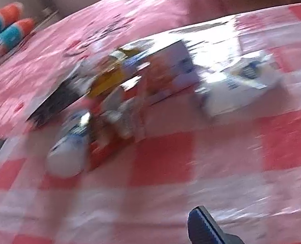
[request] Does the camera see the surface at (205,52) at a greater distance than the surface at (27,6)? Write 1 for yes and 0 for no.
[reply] 0
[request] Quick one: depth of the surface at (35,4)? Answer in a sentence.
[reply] From the look of it, the surface at (35,4) is 264.6 centimetres from the camera.
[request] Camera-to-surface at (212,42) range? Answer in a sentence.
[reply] Seen from the camera, the surface at (212,42) lies at a depth of 33.2 centimetres.
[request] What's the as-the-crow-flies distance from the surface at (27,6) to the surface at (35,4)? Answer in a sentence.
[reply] From the surface at (27,6) to the surface at (35,4) it is 12.1 centimetres.
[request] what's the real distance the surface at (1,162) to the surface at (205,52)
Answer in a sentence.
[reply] Measured point to point, the surface at (1,162) and the surface at (205,52) are 34.4 centimetres apart.
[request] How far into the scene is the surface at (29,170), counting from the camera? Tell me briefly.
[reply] The surface at (29,170) is at a depth of 28.5 centimetres.
